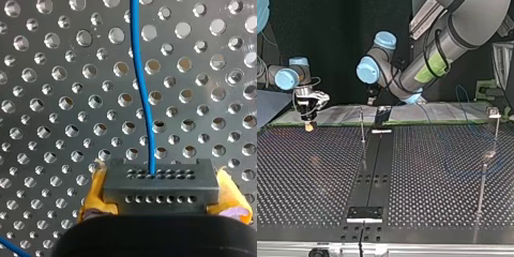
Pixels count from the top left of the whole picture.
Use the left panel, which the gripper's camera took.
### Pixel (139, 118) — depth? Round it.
22 cm

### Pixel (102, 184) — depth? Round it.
13 cm

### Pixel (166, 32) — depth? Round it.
19 cm

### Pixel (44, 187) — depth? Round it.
25 cm

